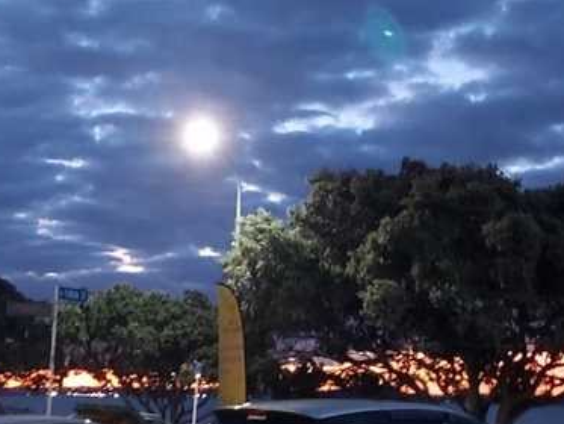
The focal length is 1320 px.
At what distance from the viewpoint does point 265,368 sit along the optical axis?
119 ft

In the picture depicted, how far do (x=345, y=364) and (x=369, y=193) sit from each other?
15.9 feet

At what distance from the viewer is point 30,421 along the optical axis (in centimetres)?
1644

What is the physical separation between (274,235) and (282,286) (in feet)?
5.01

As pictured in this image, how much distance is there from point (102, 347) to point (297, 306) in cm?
3217

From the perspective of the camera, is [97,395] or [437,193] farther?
[97,395]

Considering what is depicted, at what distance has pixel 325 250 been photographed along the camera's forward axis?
34445mm

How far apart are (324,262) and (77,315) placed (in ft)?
104

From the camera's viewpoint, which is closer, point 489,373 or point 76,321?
point 489,373

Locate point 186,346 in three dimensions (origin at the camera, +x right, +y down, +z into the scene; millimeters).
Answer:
(-4606, 6447, 64533)

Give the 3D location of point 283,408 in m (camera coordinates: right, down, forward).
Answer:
(0.02, 1.80, 12.34)

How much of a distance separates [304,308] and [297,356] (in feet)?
4.40

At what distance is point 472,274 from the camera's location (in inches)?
1250

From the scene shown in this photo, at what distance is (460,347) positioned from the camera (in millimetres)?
32442

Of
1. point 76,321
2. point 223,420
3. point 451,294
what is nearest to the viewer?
point 223,420

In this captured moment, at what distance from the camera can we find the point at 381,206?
3408 cm

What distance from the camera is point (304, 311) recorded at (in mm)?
34740

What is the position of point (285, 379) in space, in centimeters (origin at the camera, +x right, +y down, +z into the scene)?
(9, 448, 3591)

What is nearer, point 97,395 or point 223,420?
point 223,420

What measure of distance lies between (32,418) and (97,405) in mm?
16330

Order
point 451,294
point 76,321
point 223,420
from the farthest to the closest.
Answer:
point 76,321
point 451,294
point 223,420

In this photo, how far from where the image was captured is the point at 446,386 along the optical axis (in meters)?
34.9

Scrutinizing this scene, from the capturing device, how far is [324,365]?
36057mm
